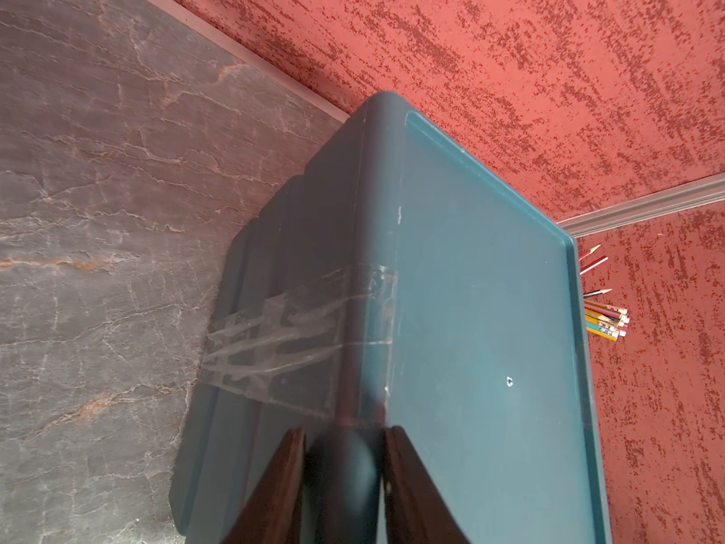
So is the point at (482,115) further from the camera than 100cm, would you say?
No.
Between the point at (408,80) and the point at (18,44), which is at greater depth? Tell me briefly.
The point at (408,80) is the more distant one.
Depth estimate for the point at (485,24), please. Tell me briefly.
About 33.7cm from the camera.
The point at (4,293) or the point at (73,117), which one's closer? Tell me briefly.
That would be the point at (4,293).
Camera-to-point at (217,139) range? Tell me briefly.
Close to 30.6cm.
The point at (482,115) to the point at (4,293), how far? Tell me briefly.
That's roughly 54.2cm.
